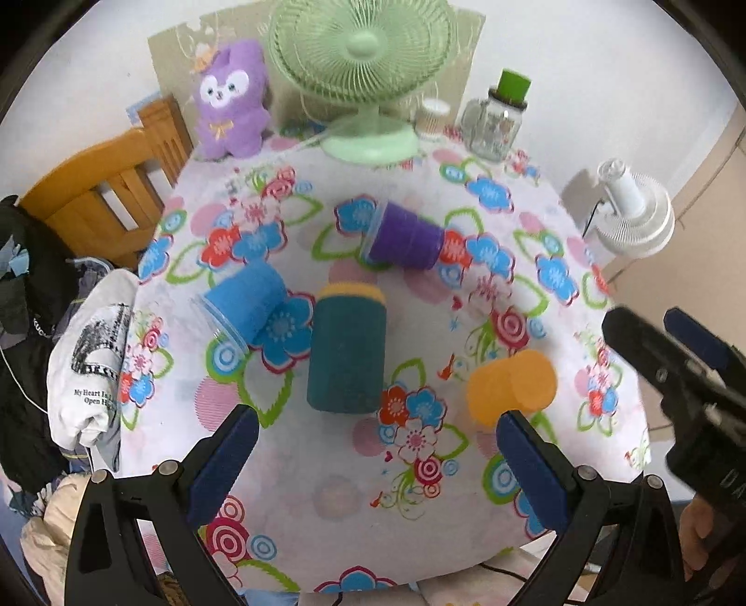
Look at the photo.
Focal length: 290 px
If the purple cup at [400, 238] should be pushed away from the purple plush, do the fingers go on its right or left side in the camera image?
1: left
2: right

1: left

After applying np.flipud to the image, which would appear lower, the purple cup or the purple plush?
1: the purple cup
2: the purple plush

2: the purple plush

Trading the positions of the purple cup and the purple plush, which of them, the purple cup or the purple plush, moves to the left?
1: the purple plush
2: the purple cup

2: the purple cup

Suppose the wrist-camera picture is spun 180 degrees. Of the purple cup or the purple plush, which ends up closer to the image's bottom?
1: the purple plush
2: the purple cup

1: the purple plush

